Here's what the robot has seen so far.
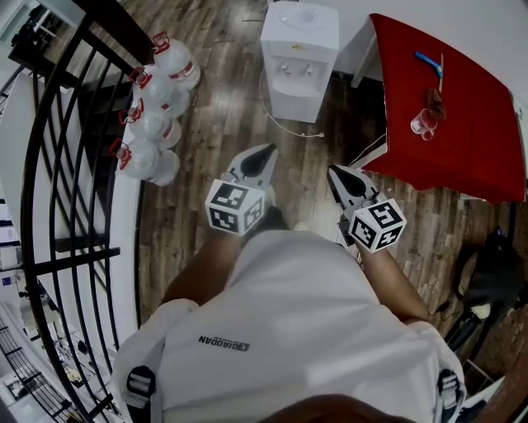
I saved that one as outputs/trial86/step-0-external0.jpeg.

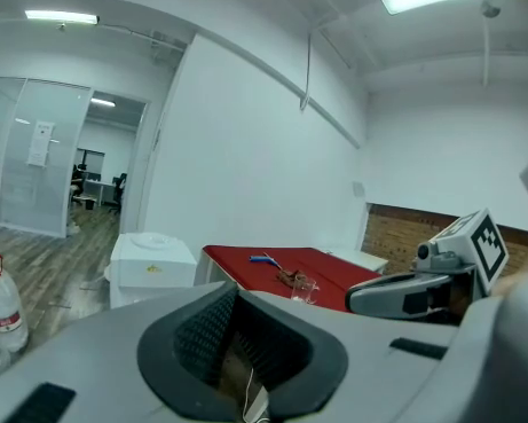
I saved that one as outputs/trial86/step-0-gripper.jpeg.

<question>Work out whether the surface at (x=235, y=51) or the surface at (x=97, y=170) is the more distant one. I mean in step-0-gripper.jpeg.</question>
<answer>The surface at (x=97, y=170)</answer>
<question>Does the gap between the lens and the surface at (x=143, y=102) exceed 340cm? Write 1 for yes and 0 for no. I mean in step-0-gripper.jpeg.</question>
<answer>0</answer>
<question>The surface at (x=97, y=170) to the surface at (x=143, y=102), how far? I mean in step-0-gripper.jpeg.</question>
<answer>Approximately 334cm</answer>
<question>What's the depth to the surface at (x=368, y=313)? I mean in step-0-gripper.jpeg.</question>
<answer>Approximately 13cm</answer>
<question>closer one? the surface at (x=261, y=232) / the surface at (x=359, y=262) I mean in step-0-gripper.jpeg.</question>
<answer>The surface at (x=261, y=232)</answer>
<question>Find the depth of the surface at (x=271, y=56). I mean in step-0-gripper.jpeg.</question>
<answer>Approximately 113cm</answer>
